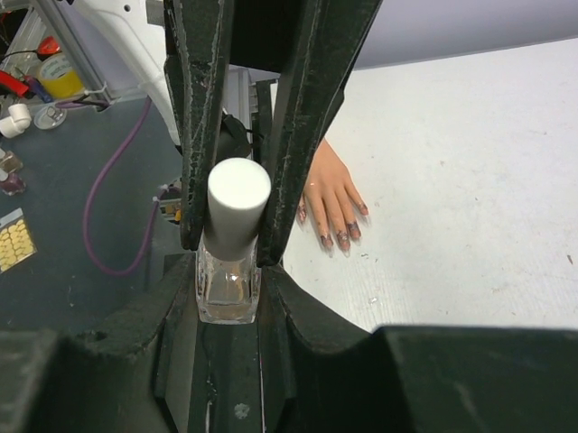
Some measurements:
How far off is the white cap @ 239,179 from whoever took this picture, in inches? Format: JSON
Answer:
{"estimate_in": 3.7}
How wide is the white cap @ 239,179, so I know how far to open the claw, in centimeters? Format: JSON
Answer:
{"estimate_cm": 1.3}
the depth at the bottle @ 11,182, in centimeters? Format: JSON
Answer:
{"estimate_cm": 67.6}
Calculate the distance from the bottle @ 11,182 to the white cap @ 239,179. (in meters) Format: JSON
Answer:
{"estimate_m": 0.704}
